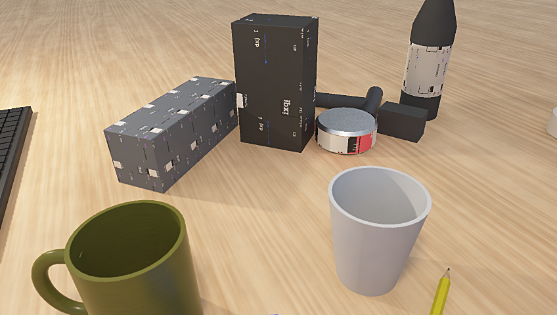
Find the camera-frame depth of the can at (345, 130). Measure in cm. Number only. 48.0
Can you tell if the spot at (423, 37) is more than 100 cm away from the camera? No
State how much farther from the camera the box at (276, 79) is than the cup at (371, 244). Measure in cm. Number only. 19.5
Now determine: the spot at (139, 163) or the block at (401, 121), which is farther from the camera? block at (401, 121)
